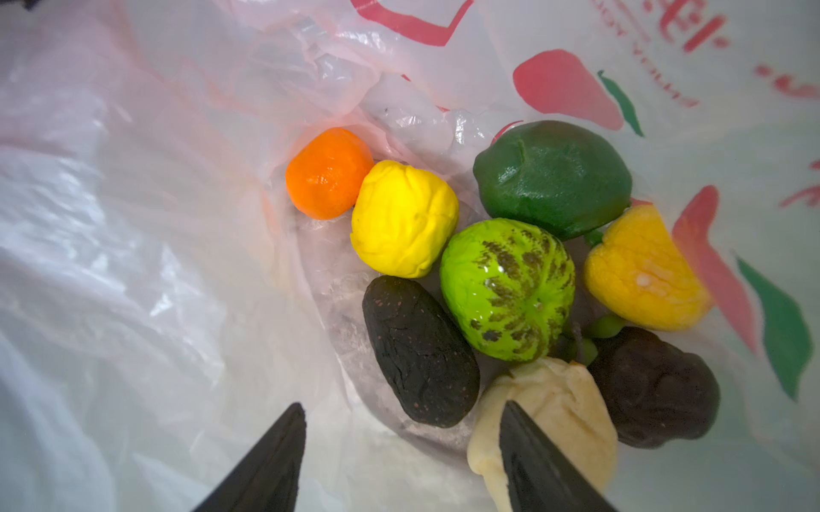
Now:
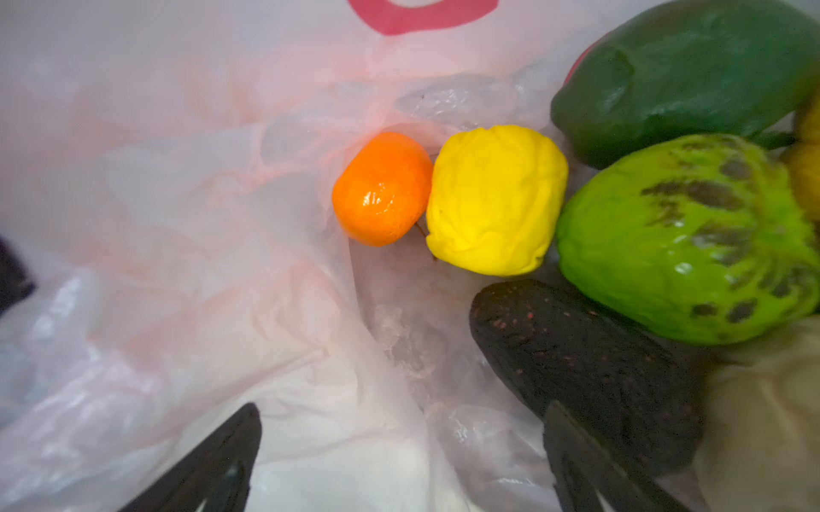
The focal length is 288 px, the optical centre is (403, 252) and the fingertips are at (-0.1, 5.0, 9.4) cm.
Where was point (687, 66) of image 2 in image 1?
[552, 172]
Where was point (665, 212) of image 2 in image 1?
[482, 259]
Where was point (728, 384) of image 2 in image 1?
[499, 386]
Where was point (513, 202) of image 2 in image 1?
[406, 228]
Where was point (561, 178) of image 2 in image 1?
[448, 217]
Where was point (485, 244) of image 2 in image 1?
[384, 252]
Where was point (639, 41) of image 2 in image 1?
[532, 142]
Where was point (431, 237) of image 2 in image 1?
[352, 234]
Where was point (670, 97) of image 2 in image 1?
[538, 189]
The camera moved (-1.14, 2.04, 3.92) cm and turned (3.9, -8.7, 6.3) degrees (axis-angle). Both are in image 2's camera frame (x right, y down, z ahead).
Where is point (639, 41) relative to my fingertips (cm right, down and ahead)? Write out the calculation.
Match in image 1: (532, 142)
Lens distortion: small
Without the rotation = (532, 142) rotated by (-3.9, 8.7, -6.3) degrees = (571, 140)
Shift in y = 140 - 41 = 99 px
Pixels from centre = 140 - 252 = -112 px
Depth = (focal length × move down - pixels from centre × move ahead) / shift = (288 × 2.04 - (-112) × 3.92) / 99 = (587.52 - (-439.04)) / 99 = 1026.56 / 99 = 10.4 cm
Right of the camera ≈ 8.6 cm
Down from the camera ≈ -7.2 cm
Offset = (right, down, depth) - fingertips = (8.6, -7.2, 10.4) - (-0.1, 5.0, 9.4) = (8.7, -12.2, 1.0) cm
Is that point where the fingertips would close? no
